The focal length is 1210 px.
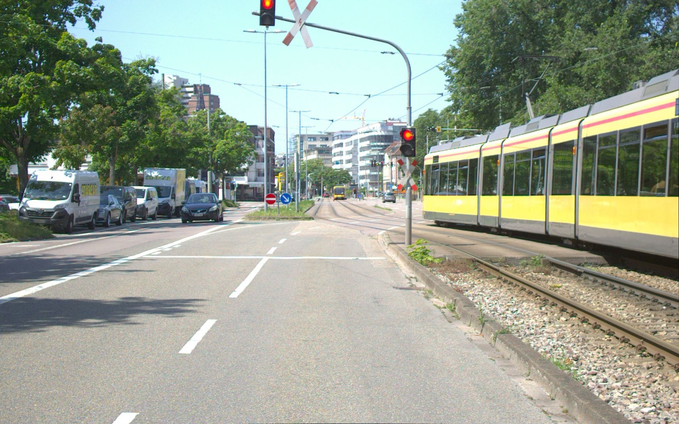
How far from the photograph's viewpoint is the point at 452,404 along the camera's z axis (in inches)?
347

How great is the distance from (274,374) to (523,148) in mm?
26020

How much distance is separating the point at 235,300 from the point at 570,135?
14428 millimetres

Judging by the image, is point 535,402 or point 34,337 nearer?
point 535,402

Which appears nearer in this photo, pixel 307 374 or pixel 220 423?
pixel 220 423

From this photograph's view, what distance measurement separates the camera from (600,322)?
14.1 m

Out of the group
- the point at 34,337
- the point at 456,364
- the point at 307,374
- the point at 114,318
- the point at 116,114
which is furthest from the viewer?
the point at 116,114

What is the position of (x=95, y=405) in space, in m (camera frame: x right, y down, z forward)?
(-1.71, 1.39, 8.56)

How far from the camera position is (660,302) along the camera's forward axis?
55.6 feet

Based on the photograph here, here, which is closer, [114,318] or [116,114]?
[114,318]

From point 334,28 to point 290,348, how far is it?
19906 millimetres

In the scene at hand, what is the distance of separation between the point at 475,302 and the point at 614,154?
10.2 metres

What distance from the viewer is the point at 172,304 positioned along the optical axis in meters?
16.2

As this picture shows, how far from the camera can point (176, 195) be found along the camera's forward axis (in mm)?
75319

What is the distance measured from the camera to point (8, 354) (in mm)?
11159

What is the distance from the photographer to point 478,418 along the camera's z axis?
8.34 meters

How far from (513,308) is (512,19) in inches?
2266

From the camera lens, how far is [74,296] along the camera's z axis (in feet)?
56.2

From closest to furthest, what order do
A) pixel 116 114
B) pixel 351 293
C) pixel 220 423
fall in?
pixel 220 423
pixel 351 293
pixel 116 114

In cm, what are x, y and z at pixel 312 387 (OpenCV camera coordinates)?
(-20, 141, 954)

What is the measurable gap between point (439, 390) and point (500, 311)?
633 centimetres

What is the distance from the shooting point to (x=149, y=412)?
27.5 ft

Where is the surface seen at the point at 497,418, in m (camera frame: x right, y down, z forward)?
(1.11, 1.45, 8.37)
